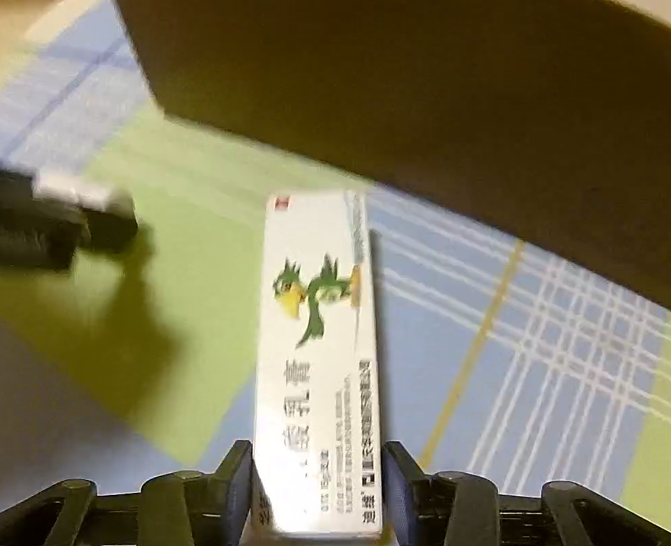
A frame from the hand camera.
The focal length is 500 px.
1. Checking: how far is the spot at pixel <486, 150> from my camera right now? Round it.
16 cm
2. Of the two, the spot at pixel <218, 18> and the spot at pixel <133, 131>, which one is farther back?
the spot at pixel <133, 131>
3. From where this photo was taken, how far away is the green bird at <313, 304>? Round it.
15 cm
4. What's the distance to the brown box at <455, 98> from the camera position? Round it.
15 cm
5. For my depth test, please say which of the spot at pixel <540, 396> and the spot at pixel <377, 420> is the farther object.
the spot at pixel <540, 396>
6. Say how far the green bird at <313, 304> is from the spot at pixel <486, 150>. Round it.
8 cm
